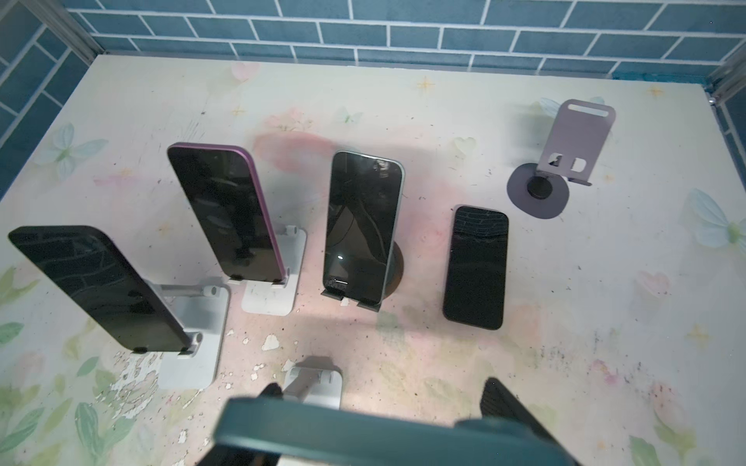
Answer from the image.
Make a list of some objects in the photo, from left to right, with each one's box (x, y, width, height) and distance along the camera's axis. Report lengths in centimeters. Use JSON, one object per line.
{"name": "black smartphone", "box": [8, 226, 183, 127], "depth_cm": 20.6}
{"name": "white phone stand", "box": [148, 282, 82, 107], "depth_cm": 33.8}
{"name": "black smartphone", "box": [167, 143, 120, 139], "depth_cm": 23.5}
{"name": "white phone stand", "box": [228, 226, 79, 90], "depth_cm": 34.1}
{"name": "black smartphone", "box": [323, 151, 81, 155], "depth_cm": 26.0}
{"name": "black smartphone", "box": [443, 206, 66, 124], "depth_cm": 33.1}
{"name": "purple phone stand", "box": [507, 99, 108, 120], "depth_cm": 30.8}

